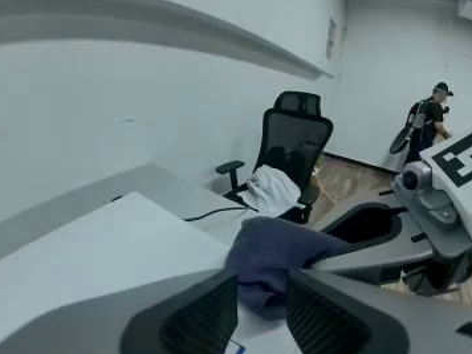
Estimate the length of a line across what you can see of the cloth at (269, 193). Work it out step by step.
Physical size ~ 34.7 cm
Edge pixels: (251, 175), (287, 210)
Apparent size = sqrt((287 - 251)**2 + (210 - 175)**2) = 50 px
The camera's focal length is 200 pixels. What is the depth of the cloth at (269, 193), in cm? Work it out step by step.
Depth = focal length * physical size / apparent size = 200 * 34.7 / 50 = 138.8 cm
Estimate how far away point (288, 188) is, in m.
1.294
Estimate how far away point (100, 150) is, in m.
0.713
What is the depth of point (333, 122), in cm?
344.2
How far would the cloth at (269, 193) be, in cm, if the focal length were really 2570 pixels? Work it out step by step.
Depth = focal length * physical size / apparent size = 2570 * 34.7 / 50 = 1783.6 cm
